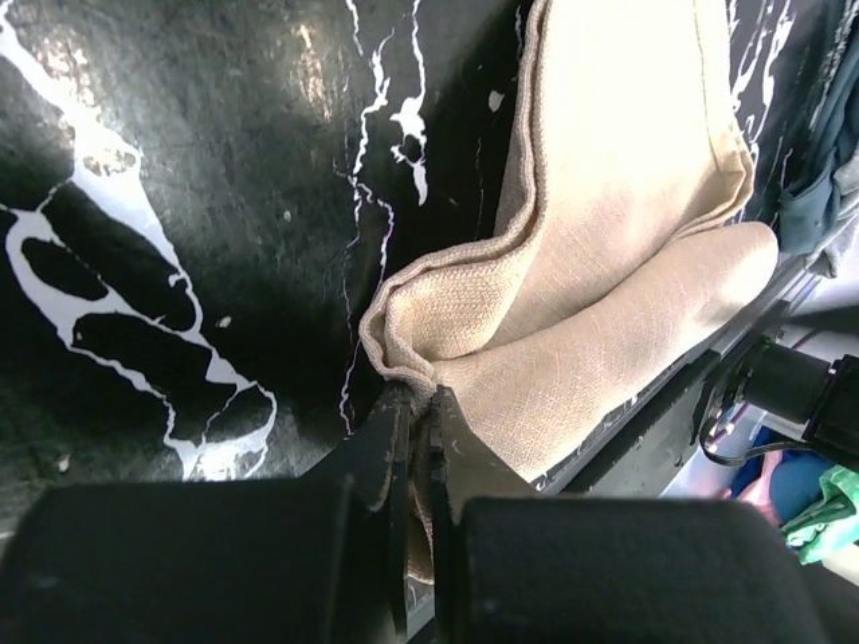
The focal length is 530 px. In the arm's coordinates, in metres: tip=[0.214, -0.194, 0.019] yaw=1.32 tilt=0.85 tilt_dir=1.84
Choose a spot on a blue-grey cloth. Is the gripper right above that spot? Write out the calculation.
Blue-grey cloth: at (810, 200)
Spot straight below the gripper: (424, 394)
Error right in the picture ≈ 0.373 m
Error up in the picture ≈ -0.002 m
Picture right, in the arm's axes = (cos(yaw), sin(yaw)) = (cos(1.32), sin(1.32)) = (0.248, 0.969)
Picture up, in the arm's axes = (-sin(yaw), cos(yaw)) = (-0.969, 0.248)
Move = error right · picture right + error up · picture up = 0.373 · (0.248, 0.969) + (-0.002) · (-0.969, 0.248) = (0.094, 0.361) m
Goal = tip + move = (0.214, -0.194) + (0.094, 0.361) = (0.308, 0.167) m
Distance to move = √(0.094² + 0.361²) = 0.373 m
Lined up (within 0.02 m)? 0.373 ≥ 0.02, so no
